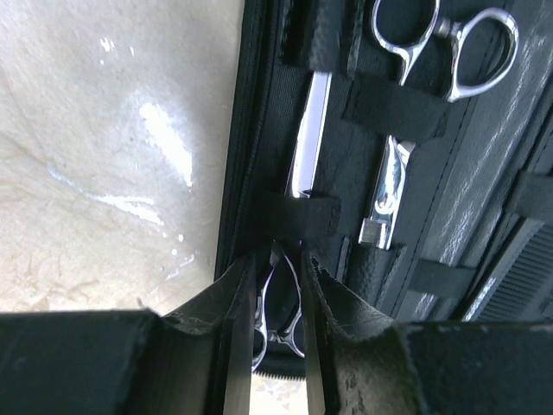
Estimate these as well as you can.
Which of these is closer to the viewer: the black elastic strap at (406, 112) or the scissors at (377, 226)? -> the black elastic strap
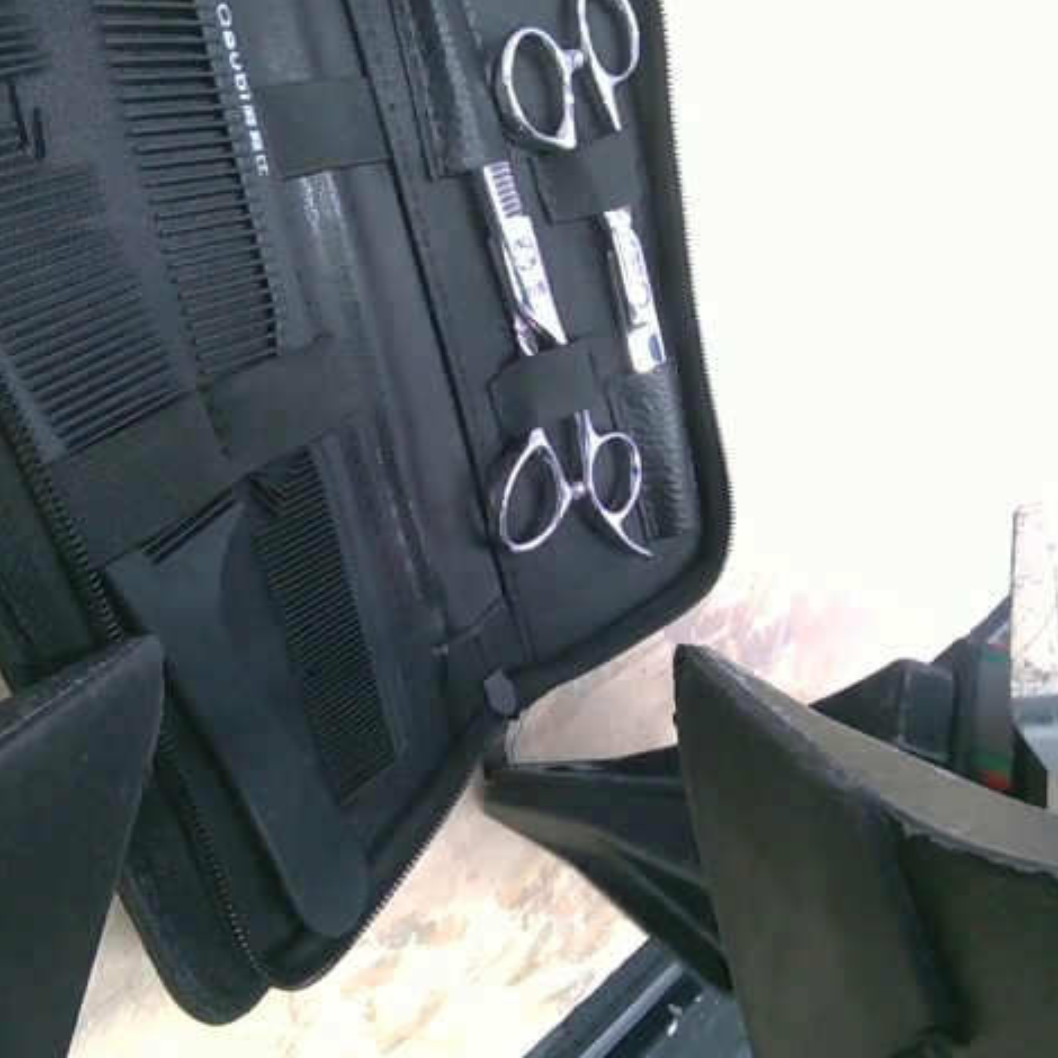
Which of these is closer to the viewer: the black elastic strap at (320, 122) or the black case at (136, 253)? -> the black case
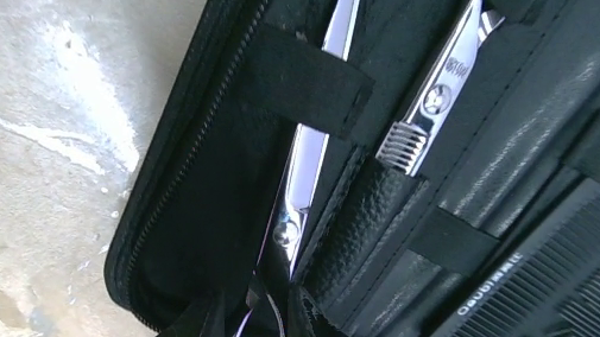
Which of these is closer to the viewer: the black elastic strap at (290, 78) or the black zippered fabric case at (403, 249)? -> the black elastic strap
